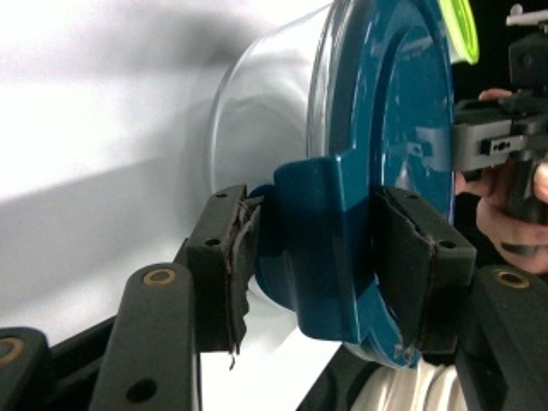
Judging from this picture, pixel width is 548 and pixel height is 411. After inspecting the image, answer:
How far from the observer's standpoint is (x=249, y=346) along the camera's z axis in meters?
0.16

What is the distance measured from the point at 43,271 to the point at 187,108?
0.08 m

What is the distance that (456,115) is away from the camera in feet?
0.79

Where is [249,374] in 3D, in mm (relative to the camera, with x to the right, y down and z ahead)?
(-11, 73, 160)

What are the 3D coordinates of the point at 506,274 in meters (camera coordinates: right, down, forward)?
(0.042, 0.013, 0.066)

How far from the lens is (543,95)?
23.7 centimetres

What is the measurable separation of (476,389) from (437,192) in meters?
0.14

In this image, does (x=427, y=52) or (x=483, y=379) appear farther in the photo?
(x=427, y=52)

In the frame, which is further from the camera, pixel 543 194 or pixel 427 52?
pixel 543 194

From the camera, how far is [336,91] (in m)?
0.09

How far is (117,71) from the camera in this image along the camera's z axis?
0.14m

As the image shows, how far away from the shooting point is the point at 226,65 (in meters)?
0.18

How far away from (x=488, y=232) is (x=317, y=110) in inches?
10.21

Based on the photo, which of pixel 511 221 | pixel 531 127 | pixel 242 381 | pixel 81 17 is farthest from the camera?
pixel 511 221

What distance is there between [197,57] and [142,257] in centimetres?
9.3

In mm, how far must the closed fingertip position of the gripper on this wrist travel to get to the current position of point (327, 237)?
20

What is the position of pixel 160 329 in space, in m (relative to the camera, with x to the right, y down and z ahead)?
(-0.017, 0.019, 0.056)

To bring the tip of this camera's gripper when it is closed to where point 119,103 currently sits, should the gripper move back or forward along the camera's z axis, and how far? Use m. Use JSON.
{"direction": "forward", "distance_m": 0.021}

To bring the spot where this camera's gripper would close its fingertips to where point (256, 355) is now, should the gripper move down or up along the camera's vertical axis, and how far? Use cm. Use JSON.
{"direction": "down", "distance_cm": 5.9}

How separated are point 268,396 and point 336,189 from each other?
0.12m

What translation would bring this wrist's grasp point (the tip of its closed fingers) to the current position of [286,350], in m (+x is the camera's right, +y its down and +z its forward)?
(-0.005, 0.063, 0.067)

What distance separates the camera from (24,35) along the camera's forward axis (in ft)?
0.37

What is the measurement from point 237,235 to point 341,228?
0.086ft

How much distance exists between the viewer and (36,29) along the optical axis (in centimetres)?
11.7

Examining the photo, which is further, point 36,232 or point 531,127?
point 531,127

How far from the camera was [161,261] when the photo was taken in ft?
0.45

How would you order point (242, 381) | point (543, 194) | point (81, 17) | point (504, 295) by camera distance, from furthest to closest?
point (543, 194) > point (242, 381) > point (81, 17) > point (504, 295)
